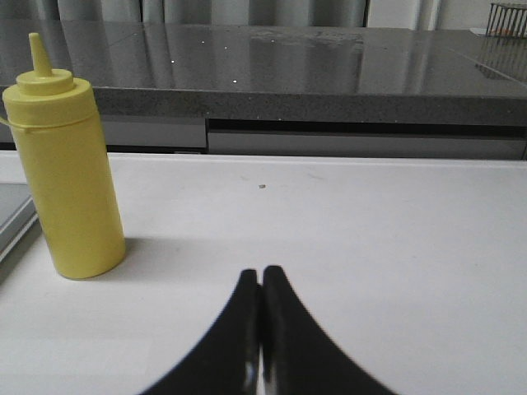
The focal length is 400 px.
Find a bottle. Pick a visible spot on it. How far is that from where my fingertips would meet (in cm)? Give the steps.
Where the fingertips would meet: pixel (271, 299), depth ≈ 11.7 cm
Bottle: pixel (52, 110), depth ≈ 28.5 cm
Forward = object depth − fingertip depth = 28.5 − 11.7 = 16.8 cm
Right of the fingertips ≈ -14.8 cm
Down from the fingertips ≈ -8.6 cm
Straight-line distance = √(forward² + right² + down²) = √(16.8² + (-14.8)² + (-8.6)²) = 24.0 cm
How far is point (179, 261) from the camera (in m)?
0.380
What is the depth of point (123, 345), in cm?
29.6
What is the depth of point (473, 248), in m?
0.403
